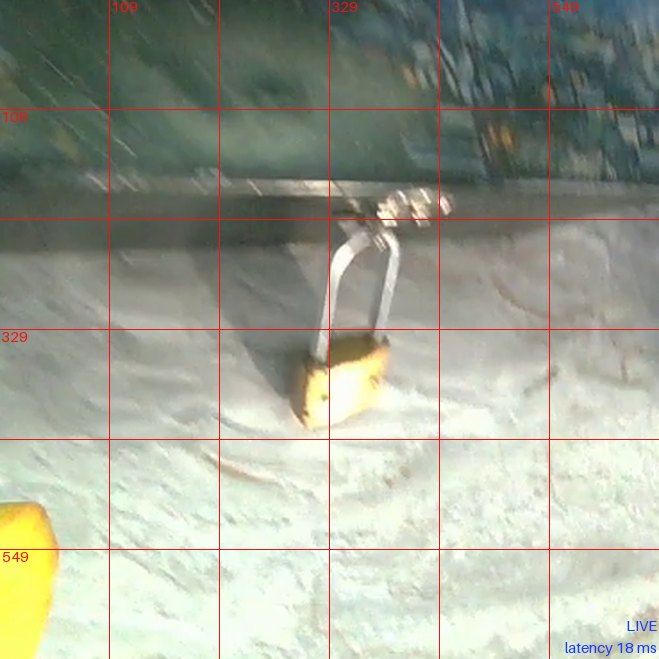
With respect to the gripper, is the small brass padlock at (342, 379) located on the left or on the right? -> Left.
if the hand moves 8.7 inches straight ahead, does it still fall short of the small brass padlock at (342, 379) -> No.
